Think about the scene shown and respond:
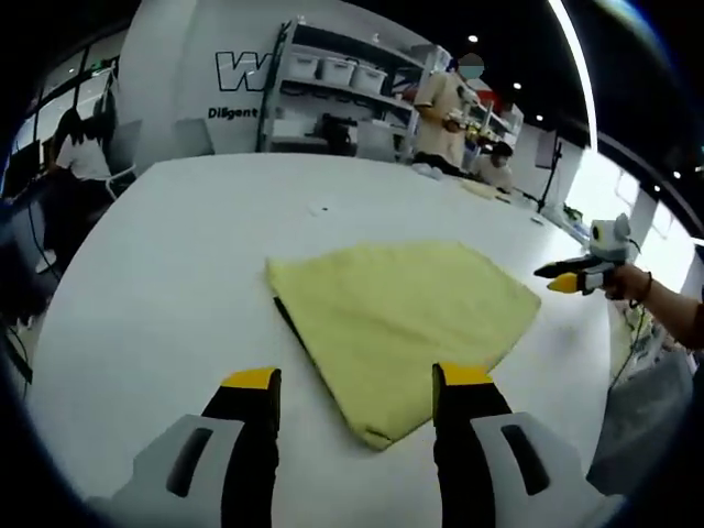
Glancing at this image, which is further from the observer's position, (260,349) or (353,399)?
(260,349)

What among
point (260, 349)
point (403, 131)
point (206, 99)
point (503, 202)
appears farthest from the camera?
point (403, 131)

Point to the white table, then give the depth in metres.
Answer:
(165, 275), 0.199 metres

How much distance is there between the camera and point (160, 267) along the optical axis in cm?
20.6

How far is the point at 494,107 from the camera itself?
3234mm

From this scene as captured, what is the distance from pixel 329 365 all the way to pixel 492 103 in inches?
158.67

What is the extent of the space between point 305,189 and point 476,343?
44.9cm

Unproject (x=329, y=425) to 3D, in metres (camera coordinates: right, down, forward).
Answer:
(-0.019, 0.111, 0.132)

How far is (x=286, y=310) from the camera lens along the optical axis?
0.209m

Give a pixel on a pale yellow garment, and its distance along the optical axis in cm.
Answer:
(400,319), 23.0 cm

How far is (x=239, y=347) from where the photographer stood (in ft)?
0.544

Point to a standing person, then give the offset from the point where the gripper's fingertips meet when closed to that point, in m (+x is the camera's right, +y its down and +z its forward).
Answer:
(446, 111), offset (0.543, -0.983, 1.008)

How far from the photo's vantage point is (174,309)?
0.171 meters

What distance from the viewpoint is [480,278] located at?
32.9 cm

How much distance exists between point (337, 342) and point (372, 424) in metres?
0.077

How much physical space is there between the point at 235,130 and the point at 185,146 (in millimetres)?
885

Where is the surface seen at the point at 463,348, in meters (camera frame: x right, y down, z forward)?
(0.110, 0.087, 0.214)

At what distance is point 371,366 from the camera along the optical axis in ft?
0.588

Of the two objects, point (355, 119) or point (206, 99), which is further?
point (355, 119)

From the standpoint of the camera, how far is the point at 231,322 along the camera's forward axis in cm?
18.3
